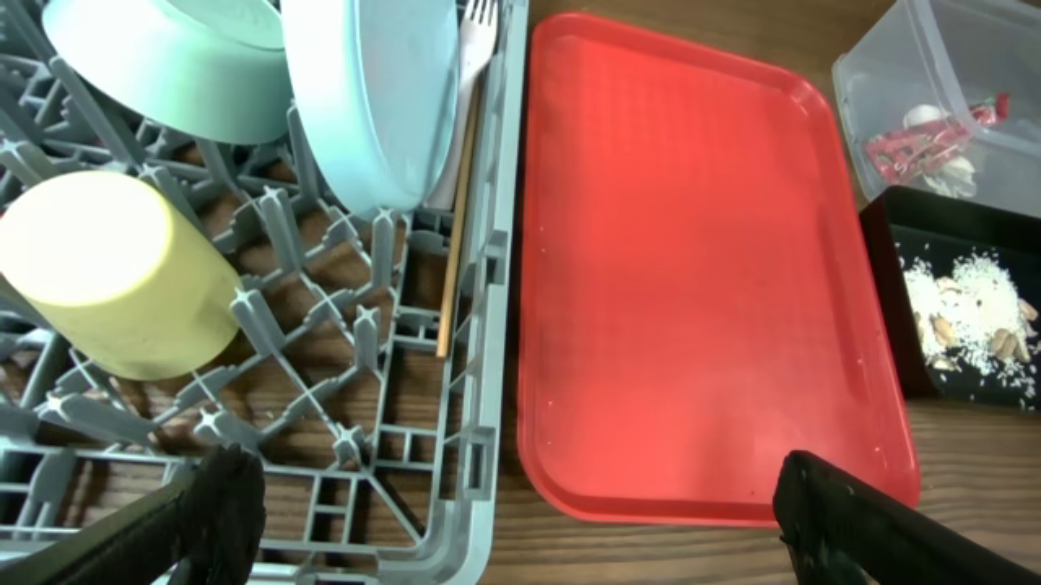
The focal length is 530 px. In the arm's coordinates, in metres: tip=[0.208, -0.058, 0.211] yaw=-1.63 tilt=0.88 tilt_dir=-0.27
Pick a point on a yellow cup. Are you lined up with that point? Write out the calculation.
Yellow cup: at (116, 278)
Going straight down, the gripper lands at: (419, 503)
Offset right in the picture ≈ -0.128 m
Offset up in the picture ≈ 0.074 m
Picture right, in the arm's axes = (cos(yaw), sin(yaw)) = (cos(-1.63), sin(-1.63)) = (-0.059, -0.998)
Picture up, in the arm's axes = (-sin(yaw), cos(yaw)) = (0.998, -0.059)
Move = offset right × picture right + offset up × picture up = -0.128 × (-0.059, -0.998) + 0.074 × (0.998, -0.059) = (0.081, 0.123) m
New position = tip + move = (0.208, -0.058) + (0.081, 0.123) = (0.289, 0.065) m
Distance to move = √(0.081² + 0.123²) = 0.147 m
Lined up (within 0.02 m)? 0.147 ≥ 0.02, so no
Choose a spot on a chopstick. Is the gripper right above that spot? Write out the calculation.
Chopstick: at (456, 228)
Going straight down, the gripper lands at: (419, 503)
Offset right in the picture ≈ 0.007 m
Offset up in the picture ≈ 0.164 m
Picture right, in the arm's axes = (cos(yaw), sin(yaw)) = (cos(-1.63), sin(-1.63)) = (-0.059, -0.998)
Picture up, in the arm's axes = (-sin(yaw), cos(yaw)) = (0.998, -0.059)
Move = offset right × picture right + offset up × picture up = 0.007 × (-0.059, -0.998) + 0.164 × (0.998, -0.059) = (0.163, -0.017) m
New position = tip + move = (0.208, -0.058) + (0.163, -0.017) = (0.371, -0.075) m
Distance to move = √(0.163² + (-0.017)²) = 0.164 m
Lined up (within 0.02 m)? 0.164 ≥ 0.02, so no
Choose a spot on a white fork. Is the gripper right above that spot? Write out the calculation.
White fork: at (477, 39)
Going straight down, the gripper lands at: (419, 503)
Offset right in the picture ≈ 0.009 m
Offset up in the picture ≈ 0.286 m
Picture right, in the arm's axes = (cos(yaw), sin(yaw)) = (cos(-1.63), sin(-1.63)) = (-0.059, -0.998)
Picture up, in the arm's axes = (-sin(yaw), cos(yaw)) = (0.998, -0.059)
Move = offset right × picture right + offset up × picture up = 0.009 × (-0.059, -0.998) + 0.286 × (0.998, -0.059) = (0.285, -0.026) m
New position = tip + move = (0.208, -0.058) + (0.285, -0.026) = (0.493, -0.084) m
Distance to move = √(0.285² + (-0.026)²) = 0.286 m
Lined up (within 0.02 m)? 0.286 ≥ 0.02, so no
